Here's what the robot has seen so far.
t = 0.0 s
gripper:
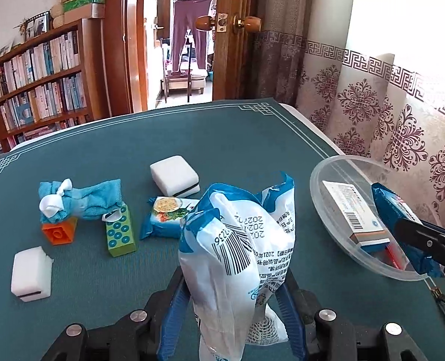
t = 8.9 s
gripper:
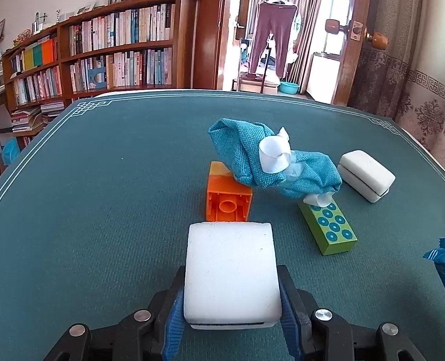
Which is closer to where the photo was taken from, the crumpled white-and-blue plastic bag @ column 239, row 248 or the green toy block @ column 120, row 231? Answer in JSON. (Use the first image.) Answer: {"estimate": "crumpled white-and-blue plastic bag"}
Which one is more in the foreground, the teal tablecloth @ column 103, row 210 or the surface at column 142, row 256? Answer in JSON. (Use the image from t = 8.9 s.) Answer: {"estimate": "surface at column 142, row 256"}
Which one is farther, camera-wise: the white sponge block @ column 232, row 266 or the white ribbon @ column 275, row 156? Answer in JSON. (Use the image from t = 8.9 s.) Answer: {"estimate": "white ribbon"}
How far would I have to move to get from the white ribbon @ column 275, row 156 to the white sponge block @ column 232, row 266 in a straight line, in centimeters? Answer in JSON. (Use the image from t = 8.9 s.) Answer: {"estimate_cm": 6.1}
